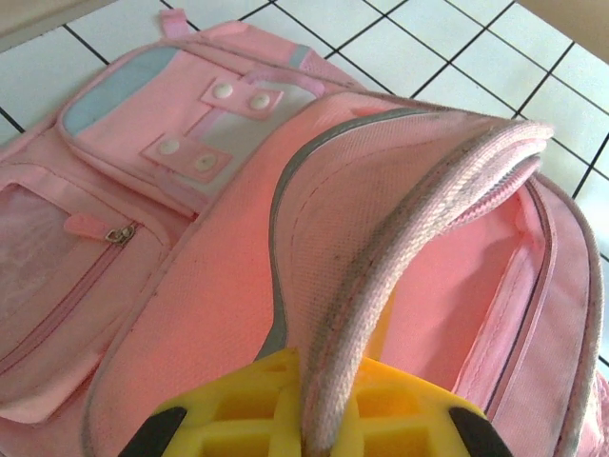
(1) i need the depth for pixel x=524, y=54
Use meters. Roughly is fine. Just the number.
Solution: 0.48
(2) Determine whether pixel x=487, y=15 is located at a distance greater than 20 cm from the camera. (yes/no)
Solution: Yes
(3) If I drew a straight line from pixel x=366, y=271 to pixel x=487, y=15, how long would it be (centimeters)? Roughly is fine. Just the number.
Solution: 59
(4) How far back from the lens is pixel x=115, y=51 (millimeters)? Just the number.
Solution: 370
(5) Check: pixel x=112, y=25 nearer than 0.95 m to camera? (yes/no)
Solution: Yes
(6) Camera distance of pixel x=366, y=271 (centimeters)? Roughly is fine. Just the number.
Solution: 6
